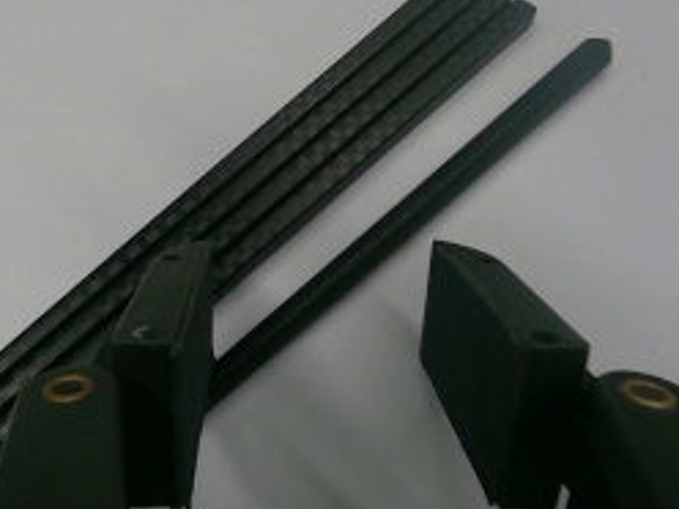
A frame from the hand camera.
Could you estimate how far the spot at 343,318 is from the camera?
Estimated at 118 millimeters.
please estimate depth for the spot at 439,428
Maybe 110 millimeters.
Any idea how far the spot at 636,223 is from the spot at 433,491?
Best guess: 69 millimeters.
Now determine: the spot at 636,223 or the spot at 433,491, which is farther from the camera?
Probably the spot at 636,223.
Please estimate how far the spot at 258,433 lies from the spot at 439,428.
Around 32 millimeters.
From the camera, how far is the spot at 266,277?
The spot at 266,277 sits about 121 millimeters away.
